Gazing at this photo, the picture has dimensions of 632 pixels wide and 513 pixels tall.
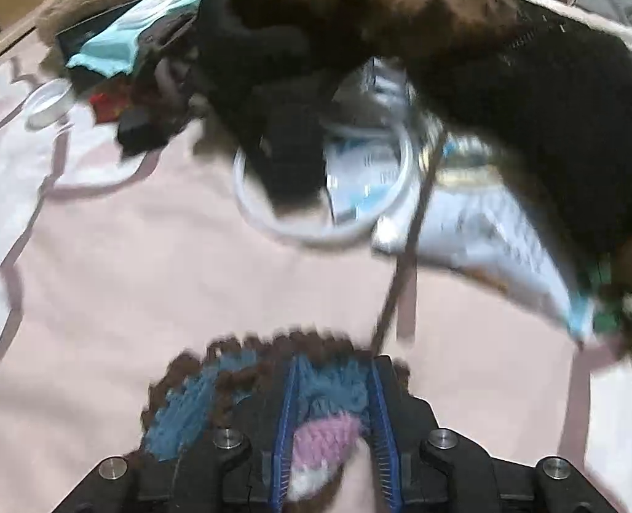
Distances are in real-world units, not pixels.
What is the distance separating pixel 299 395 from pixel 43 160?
0.25 m

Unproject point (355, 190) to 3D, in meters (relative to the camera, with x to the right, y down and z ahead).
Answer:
(0.017, -0.029, 0.163)

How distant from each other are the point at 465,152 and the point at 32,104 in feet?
1.17

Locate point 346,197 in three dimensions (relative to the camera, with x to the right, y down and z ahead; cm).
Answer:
(1.3, -2.5, 16.2)

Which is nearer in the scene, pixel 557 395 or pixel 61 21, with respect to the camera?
pixel 557 395

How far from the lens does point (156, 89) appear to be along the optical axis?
7.70 inches

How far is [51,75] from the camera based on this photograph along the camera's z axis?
0.30 meters

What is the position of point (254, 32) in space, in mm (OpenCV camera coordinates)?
(-28, -101, 149)

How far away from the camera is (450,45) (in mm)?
137

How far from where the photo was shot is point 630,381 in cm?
10.7

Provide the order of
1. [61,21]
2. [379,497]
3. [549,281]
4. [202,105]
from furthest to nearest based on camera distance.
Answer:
[61,21]
[202,105]
[549,281]
[379,497]

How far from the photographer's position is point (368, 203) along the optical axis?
0.16 m

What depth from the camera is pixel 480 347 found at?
0.12 meters

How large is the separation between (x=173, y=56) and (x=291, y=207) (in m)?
0.12

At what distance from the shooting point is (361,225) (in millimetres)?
155

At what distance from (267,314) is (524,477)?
0.10m

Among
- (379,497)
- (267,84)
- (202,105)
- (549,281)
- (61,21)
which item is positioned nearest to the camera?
(379,497)

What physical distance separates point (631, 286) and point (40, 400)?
0.804ft

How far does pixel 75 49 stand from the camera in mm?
241

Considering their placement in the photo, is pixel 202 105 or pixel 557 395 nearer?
pixel 557 395

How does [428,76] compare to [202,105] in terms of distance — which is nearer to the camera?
[428,76]

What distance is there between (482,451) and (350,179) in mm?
126

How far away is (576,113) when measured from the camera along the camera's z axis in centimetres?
11.4
